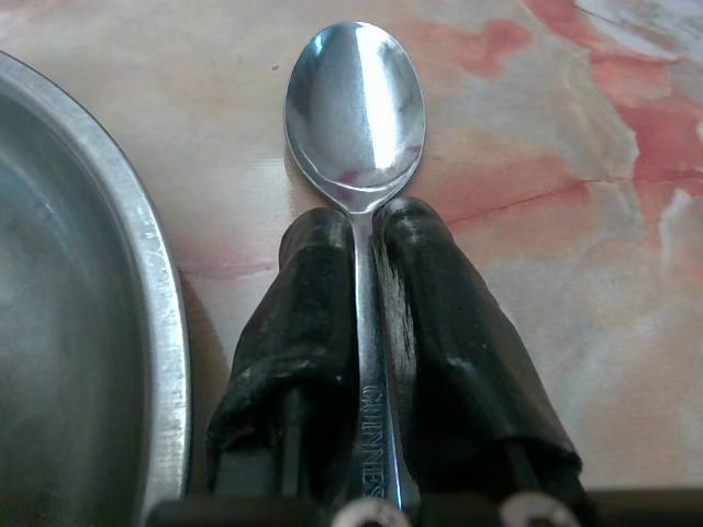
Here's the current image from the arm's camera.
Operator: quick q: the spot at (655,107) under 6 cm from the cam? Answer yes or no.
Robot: No.
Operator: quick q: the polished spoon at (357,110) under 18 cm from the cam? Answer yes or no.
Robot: Yes.
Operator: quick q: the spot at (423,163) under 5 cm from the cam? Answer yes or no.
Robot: No.
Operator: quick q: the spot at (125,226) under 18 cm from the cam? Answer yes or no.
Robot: Yes.
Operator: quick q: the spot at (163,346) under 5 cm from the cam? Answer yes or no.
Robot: No.
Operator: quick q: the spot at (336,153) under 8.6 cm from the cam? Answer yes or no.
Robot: No.
